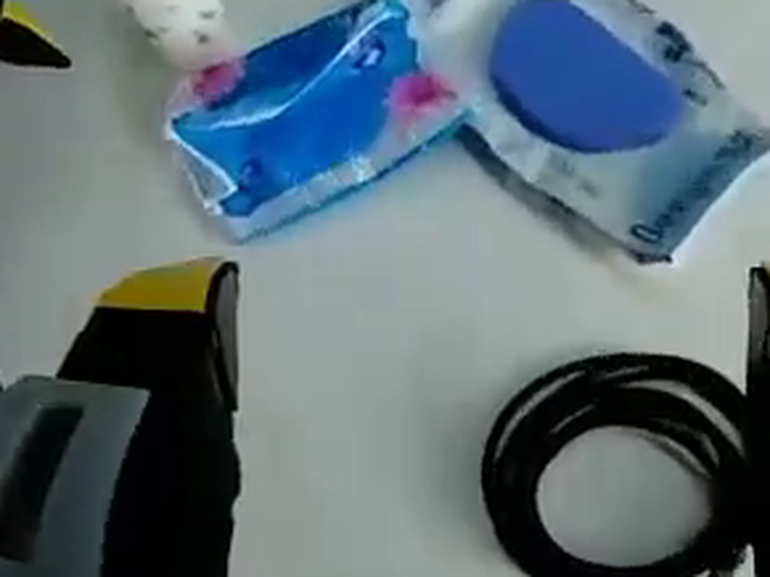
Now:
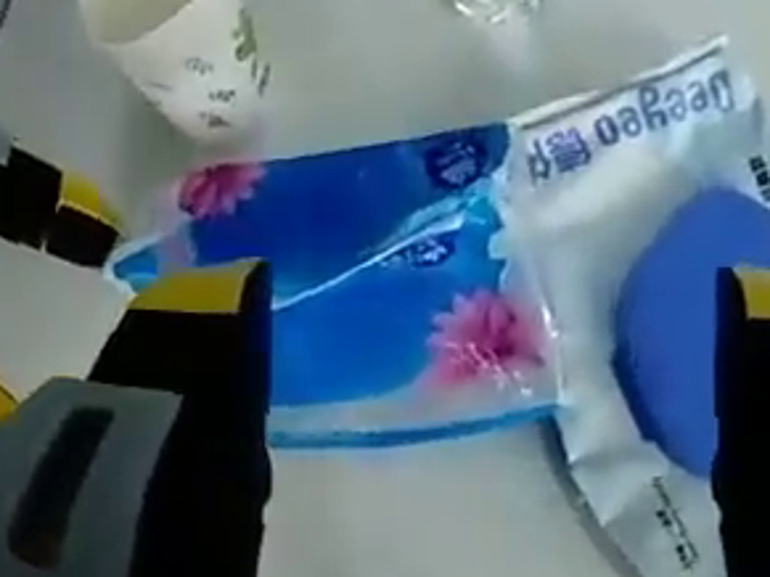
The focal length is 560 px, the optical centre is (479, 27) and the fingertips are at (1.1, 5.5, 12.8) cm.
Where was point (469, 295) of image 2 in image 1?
[401, 76]
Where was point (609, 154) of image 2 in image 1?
out of view
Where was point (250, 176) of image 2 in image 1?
[235, 66]
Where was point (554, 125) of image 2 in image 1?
out of view
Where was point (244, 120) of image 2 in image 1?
[219, 37]
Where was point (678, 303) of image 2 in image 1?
[528, 57]
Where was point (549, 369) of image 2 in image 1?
[461, 100]
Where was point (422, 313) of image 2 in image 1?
[374, 92]
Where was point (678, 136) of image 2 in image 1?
out of view
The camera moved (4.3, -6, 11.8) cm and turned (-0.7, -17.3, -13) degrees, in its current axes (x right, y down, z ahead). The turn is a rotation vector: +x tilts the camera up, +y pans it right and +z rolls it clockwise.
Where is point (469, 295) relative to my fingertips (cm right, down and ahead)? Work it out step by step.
In image 1: (401, 76)
Lens distortion: too large to triangulate
Depth ≈ 15.1 cm
Right of the camera ≈ -0.3 cm
Down from the camera ≈ 7.9 cm
Offset = (right, down, depth) − fingertips = (-0.3, 7.9, 15.1) − (1.1, 5.5, 12.8) = (-1.4, 2.4, 2.3) cm
Is that point where the fingertips would close? no
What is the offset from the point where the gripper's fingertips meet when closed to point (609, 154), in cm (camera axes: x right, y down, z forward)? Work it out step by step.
In image 1: out of view, so can't triangulate
Depth ≈ 19.1 cm
Right of the camera ≈ 4.6 cm
Down from the camera ≈ 4.5 cm
Offset = (right, down, depth) − fingertips = (4.6, 4.5, 19.1) − (1.1, 5.5, 12.8) = (3.5, -1.0, 6.3) cm
Is that point where the fingertips would close? no
